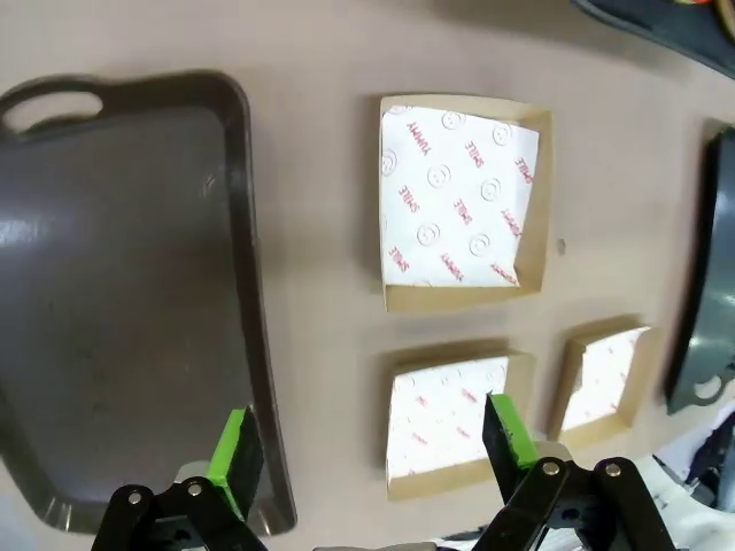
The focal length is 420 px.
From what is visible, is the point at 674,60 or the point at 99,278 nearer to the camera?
the point at 99,278

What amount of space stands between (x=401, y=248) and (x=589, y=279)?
0.195 m

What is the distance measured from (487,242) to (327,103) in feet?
0.525

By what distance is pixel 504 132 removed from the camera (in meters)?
0.290

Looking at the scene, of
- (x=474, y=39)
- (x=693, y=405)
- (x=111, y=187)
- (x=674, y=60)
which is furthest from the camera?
(x=693, y=405)

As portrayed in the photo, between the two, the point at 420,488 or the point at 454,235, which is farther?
the point at 420,488

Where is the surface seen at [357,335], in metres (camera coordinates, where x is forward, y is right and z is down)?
(0.318, -0.007, 0.042)

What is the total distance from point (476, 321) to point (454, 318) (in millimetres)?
21

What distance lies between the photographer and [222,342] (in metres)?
0.291

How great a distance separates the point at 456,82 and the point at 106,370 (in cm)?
34.4

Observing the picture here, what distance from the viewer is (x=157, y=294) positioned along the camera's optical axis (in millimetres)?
270

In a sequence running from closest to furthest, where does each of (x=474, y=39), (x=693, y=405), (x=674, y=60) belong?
(x=474, y=39) → (x=674, y=60) → (x=693, y=405)

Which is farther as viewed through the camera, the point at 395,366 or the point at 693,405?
the point at 693,405

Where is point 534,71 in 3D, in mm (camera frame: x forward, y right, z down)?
(283, 133, -166)

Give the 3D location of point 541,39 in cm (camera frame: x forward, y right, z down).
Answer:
(27.5, 14.1, -19.5)

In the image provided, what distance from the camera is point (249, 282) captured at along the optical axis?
0.278 meters

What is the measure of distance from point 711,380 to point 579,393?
0.329 meters

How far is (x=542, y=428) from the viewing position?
406 millimetres

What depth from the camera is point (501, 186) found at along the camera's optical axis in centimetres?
30.5

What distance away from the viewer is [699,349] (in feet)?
1.455

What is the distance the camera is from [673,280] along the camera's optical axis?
0.392 metres

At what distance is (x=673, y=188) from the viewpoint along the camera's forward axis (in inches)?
13.85

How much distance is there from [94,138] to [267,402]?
0.233 meters
